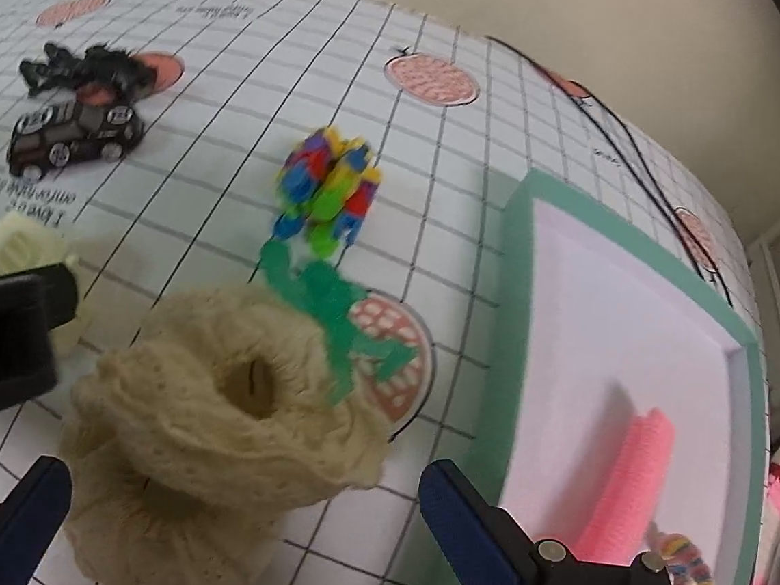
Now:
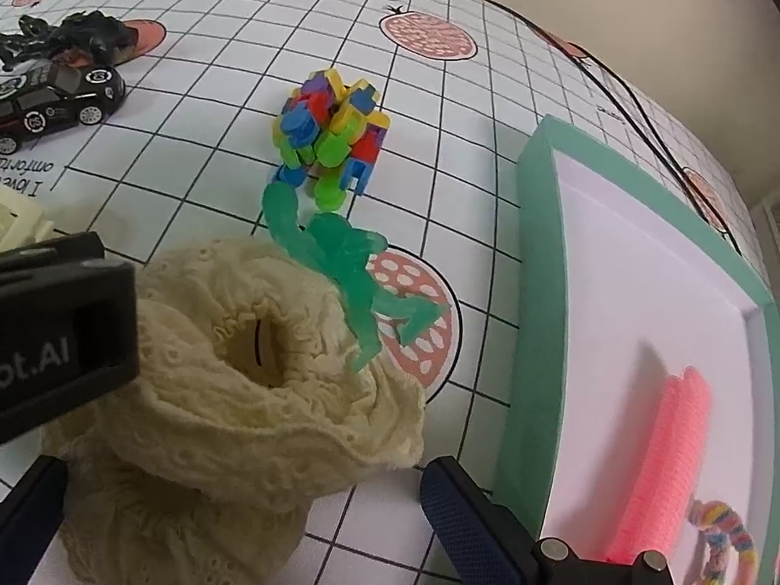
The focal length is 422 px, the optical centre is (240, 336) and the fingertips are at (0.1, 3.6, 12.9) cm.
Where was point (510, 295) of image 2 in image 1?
[483, 338]
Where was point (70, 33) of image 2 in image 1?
[93, 67]
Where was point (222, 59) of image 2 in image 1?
[234, 101]
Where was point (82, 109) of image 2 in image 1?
[104, 146]
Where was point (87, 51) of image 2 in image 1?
[109, 86]
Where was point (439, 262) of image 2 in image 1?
[419, 306]
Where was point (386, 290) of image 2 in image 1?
[367, 332]
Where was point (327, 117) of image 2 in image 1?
[324, 173]
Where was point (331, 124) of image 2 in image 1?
[326, 182]
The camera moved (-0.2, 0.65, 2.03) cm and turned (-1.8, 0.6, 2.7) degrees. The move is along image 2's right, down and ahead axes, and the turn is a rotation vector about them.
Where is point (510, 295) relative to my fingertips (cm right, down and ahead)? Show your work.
Match in image 1: (483, 338)
Lens distortion: too large to triangulate
Estimated depth ≈ 13.2 cm
Right of the camera ≈ 9.9 cm
Down from the camera ≈ -1.5 cm
From the fingertips = (right, down, depth) − fingertips = (9.9, -1.5, 13.2) − (0.1, 3.6, 12.9) = (9.8, -5.1, 0.3) cm
If I closed now, would that point be between the fingertips? no
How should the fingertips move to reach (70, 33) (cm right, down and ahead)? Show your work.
Match in image 1: (93, 67)
Lens distortion: too large to triangulate
Estimated depth ≈ 16.8 cm
Right of the camera ≈ -9.1 cm
Down from the camera ≈ -16.2 cm
From the fingertips = (right, down, depth) − fingertips = (-9.1, -16.2, 16.8) − (0.1, 3.6, 12.9) = (-9.2, -19.8, 3.9) cm
If I closed now, would that point be between the fingertips? no
